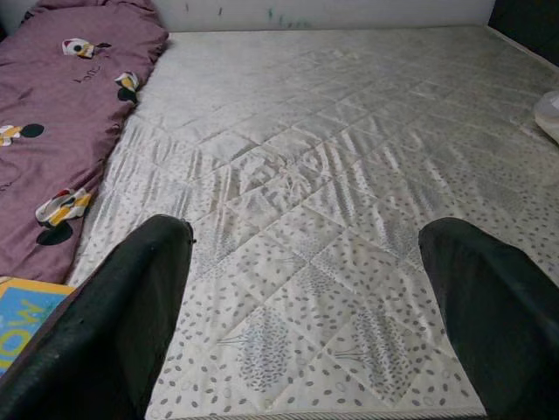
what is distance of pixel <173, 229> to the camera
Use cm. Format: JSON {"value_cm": 8.5}
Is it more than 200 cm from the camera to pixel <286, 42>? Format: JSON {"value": false}
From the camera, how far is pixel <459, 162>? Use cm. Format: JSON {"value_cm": 71.0}
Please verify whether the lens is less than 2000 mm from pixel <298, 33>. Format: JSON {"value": true}
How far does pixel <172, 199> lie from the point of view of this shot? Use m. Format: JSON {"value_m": 0.625}
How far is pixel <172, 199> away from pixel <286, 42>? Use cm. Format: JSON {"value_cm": 83.6}
